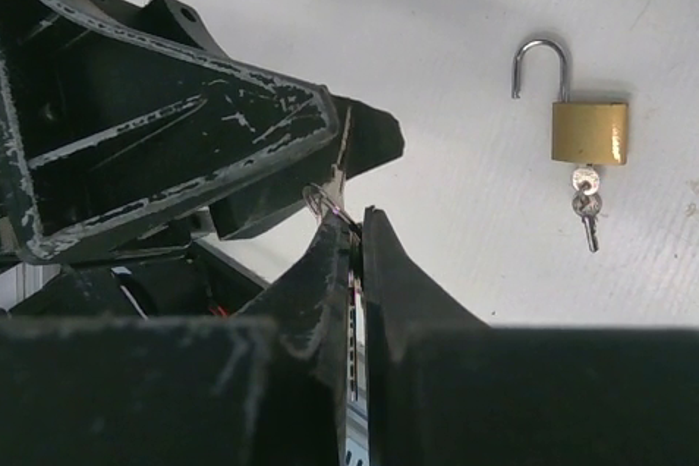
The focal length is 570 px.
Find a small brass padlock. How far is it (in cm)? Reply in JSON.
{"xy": [588, 129], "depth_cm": 28.8}
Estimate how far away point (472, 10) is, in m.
0.321
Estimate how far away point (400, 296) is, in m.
0.089
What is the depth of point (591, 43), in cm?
29.0
